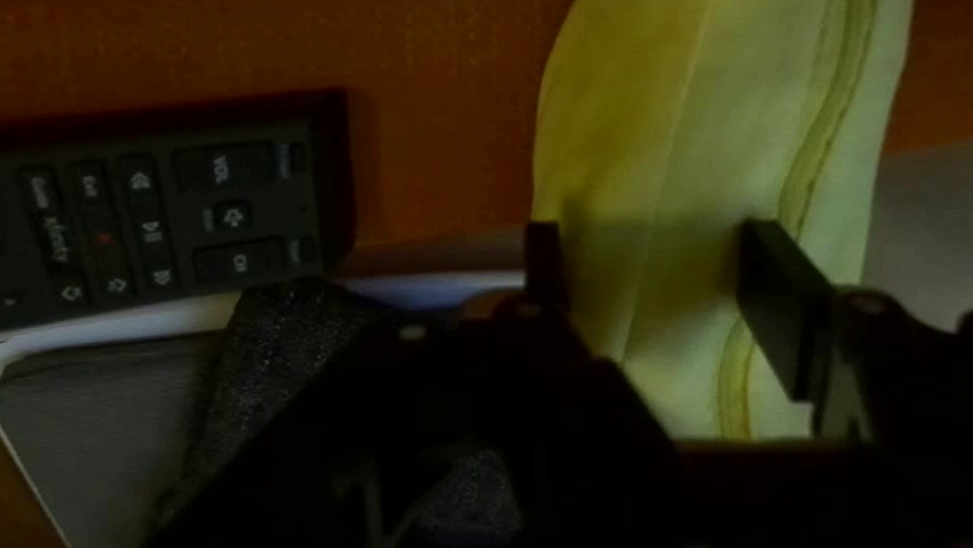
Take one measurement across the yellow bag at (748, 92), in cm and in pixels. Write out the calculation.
True size: about 7.2 cm
Edges: (554, 43), (885, 128)
Size in pixels = sqrt((885 - 554)^2 + (128 - 43)^2) = 342 px
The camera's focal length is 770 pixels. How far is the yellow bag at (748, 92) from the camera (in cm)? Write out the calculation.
Depth = focal length * true size / size in pixels = 770 * 7.2 / 342 = 16.2 cm
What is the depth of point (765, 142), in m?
0.153
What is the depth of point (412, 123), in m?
0.186
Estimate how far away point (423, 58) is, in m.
0.179
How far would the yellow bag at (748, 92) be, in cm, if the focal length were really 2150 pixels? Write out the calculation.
Depth = focal length * true size / size in pixels = 2150 * 7.2 / 342 = 45.3 cm
